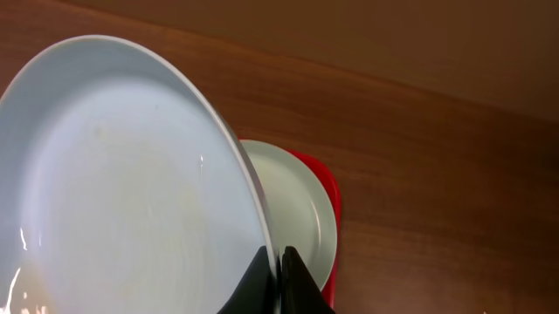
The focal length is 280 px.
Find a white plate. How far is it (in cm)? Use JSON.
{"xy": [300, 205], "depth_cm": 31.3}
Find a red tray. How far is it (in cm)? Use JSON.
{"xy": [323, 174], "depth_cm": 32.7}
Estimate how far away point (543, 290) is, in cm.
34.8
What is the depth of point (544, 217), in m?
0.397
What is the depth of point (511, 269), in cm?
35.0
